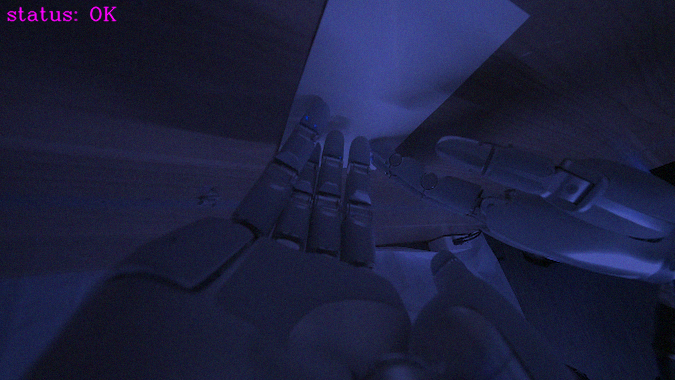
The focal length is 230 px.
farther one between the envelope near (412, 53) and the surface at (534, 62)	the surface at (534, 62)
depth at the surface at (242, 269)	0.06 m
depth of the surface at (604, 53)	0.17 m
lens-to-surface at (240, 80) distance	0.13 m
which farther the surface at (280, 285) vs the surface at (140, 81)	the surface at (140, 81)
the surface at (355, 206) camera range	0.12 m
